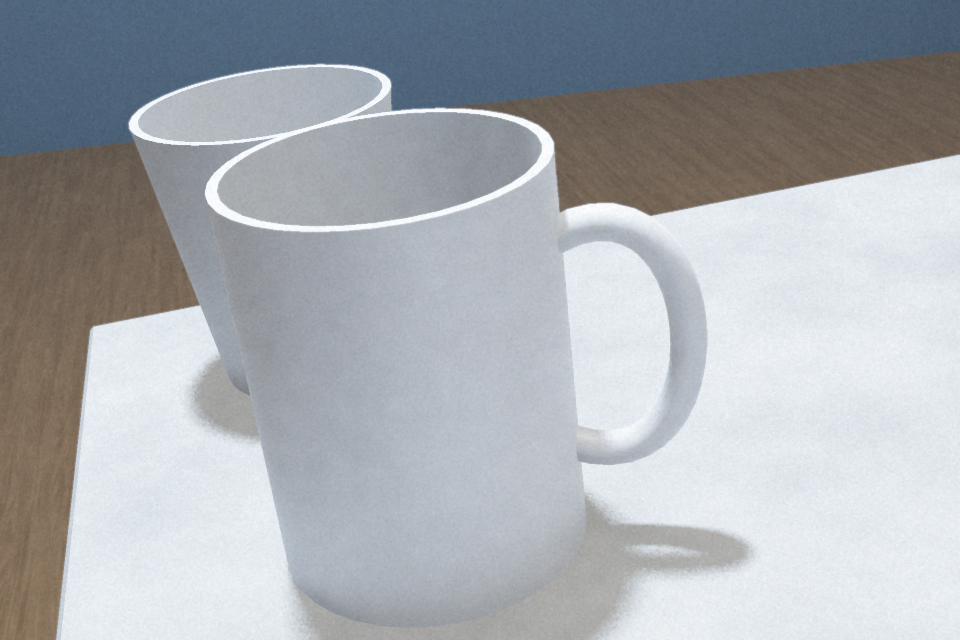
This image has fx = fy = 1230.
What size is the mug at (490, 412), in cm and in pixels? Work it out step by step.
True size: about 14.0 cm
Edge pixels: (423, 109), (531, 593)
Size in the image = sqrt((531 - 423)^2 + (593 - 109)^2) = 496 px
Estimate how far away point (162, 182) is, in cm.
41.1
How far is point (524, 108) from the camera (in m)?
3.382
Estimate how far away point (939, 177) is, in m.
0.568
